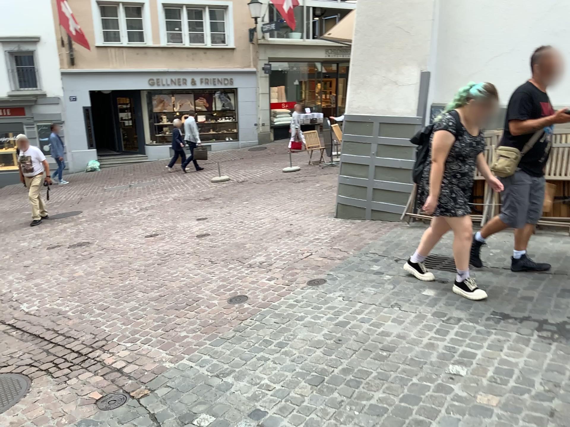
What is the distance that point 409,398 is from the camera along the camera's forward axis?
2.40 m

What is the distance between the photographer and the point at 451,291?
3.72 m

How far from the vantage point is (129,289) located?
15.2 ft

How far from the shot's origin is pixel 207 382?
2.80 meters

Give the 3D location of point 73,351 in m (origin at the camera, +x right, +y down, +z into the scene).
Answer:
(-1.50, 1.00, 3.44)

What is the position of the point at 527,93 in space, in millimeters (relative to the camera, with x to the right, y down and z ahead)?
(1740, -847, 3334)

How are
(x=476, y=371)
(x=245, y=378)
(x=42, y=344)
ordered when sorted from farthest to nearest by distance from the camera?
(x=42, y=344) > (x=245, y=378) > (x=476, y=371)

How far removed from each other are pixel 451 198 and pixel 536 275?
1228 millimetres

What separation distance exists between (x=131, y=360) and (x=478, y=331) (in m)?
2.29

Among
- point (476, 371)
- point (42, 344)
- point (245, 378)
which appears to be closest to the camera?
point (476, 371)

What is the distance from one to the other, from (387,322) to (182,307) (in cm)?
174

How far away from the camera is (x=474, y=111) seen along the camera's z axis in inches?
125

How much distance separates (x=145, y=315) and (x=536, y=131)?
3336 mm

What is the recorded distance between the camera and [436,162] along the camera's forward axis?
331 cm

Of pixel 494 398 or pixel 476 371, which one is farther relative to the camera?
pixel 476 371

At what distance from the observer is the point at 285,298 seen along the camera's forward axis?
3955 millimetres

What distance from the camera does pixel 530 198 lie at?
11.6 feet

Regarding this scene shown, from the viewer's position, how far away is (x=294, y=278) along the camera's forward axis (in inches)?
174

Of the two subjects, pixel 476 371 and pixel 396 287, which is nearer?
pixel 476 371

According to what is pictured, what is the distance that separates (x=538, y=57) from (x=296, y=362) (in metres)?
2.76

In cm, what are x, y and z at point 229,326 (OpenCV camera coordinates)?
(-38, 84, 353)

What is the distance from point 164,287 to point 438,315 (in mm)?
2558
